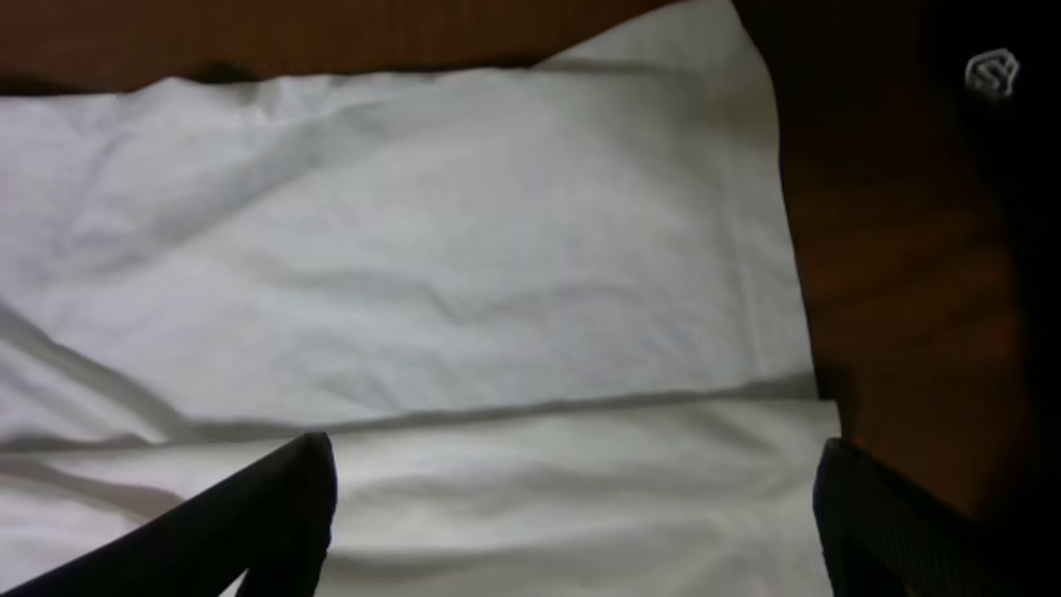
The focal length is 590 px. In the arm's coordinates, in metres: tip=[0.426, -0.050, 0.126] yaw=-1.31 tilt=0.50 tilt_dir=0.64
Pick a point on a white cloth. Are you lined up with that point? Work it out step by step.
White cloth: pixel (345, 254)
Spot straight below the gripper: (643, 369)
Offset right in the image ≈ -0.121 m
Offset up in the image ≈ 0.044 m
Image right, in the arm's axes = (cos(yaw), sin(yaw)) = (cos(-1.31), sin(-1.31)) = (0.258, -0.966)
Image up, in the arm's axes = (-sin(yaw), cos(yaw)) = (0.966, 0.258)
Move = offset right × image right + offset up × image up = -0.121 × (0.258, -0.966) + 0.044 × (0.966, 0.258) = (0.011, 0.128) m
Goal = tip + move = (0.426, -0.050) + (0.011, 0.128) = (0.437, 0.078) m
Distance to move = √(0.011² + 0.128²) = 0.128 m
Lined up (within 0.02 m)? 0.128 ≥ 0.02, so no
